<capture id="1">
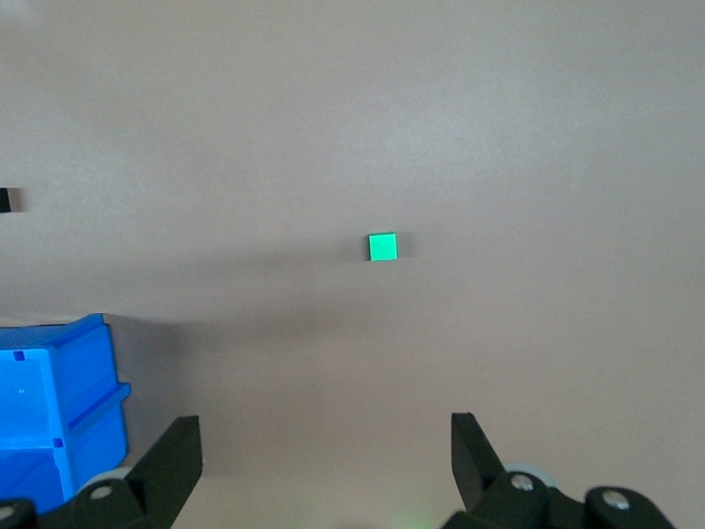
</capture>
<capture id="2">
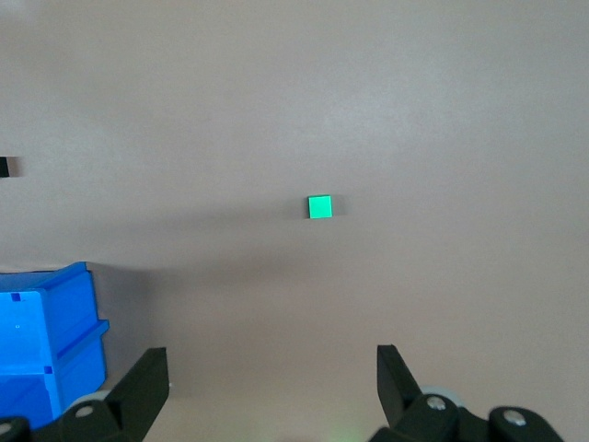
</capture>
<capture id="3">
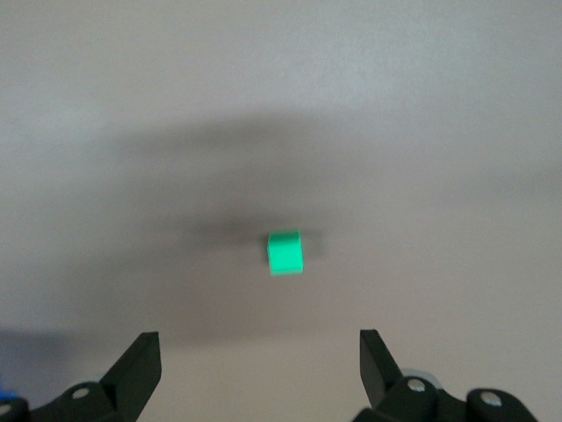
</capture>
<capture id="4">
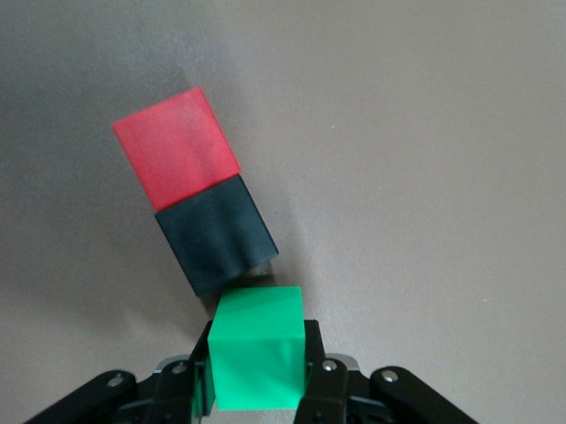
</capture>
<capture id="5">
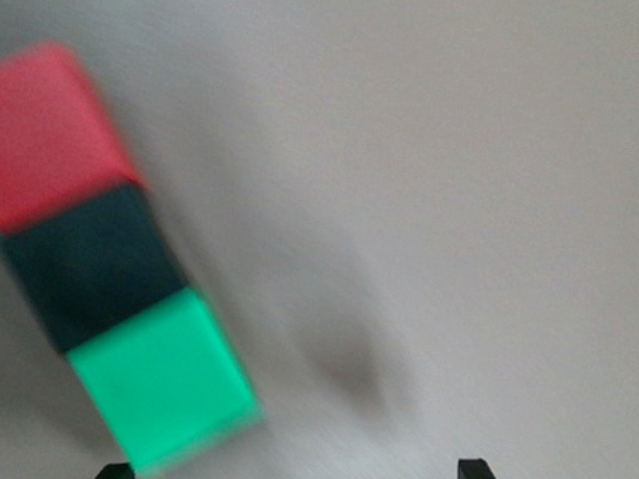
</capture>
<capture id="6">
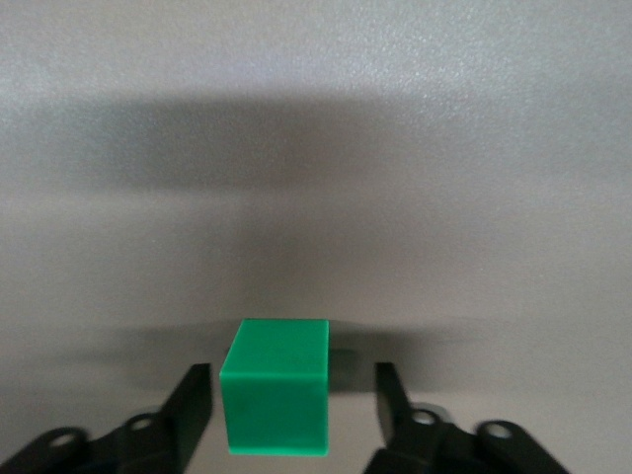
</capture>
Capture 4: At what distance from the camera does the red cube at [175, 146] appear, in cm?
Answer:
12.1
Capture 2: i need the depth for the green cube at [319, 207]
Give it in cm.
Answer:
59.1
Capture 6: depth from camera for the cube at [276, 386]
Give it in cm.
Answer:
12.6
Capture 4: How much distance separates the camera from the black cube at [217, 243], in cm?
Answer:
12.4
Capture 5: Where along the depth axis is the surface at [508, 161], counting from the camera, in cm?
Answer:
19.4
